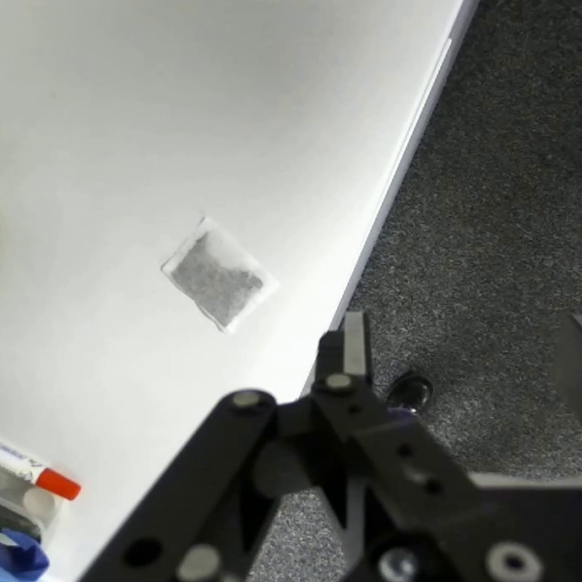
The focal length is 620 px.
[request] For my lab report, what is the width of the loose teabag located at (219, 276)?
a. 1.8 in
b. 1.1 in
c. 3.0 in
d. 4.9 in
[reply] c
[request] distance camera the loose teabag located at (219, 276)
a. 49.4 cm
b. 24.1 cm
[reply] a
